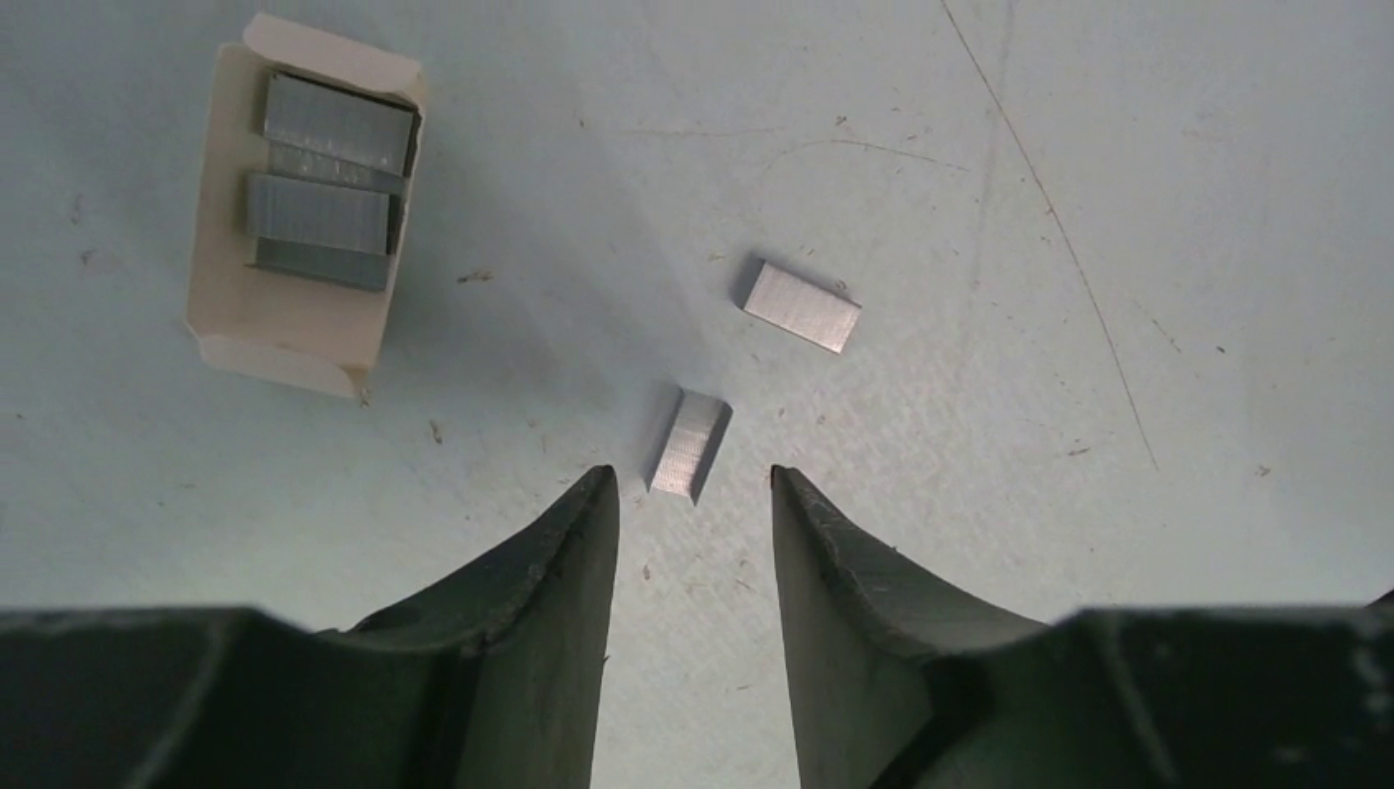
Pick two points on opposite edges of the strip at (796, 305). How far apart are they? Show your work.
Actual size ~ 2.6 cm
Edge pixels: (754, 285), (850, 331)
Size in the image = sqrt((850 - 754)**2 + (331 - 285)**2) = 106 px
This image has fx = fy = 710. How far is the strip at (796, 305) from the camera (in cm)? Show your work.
Depth = focal length * actual size / size in the image = 710 * 2.6 / 106 = 17.4 cm
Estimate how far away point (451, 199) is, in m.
0.150
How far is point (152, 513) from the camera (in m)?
0.158
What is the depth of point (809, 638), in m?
0.094
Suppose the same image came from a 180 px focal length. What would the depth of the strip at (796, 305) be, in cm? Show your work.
Depth = focal length * actual size / size in the image = 180 * 2.6 / 106 = 4.4 cm
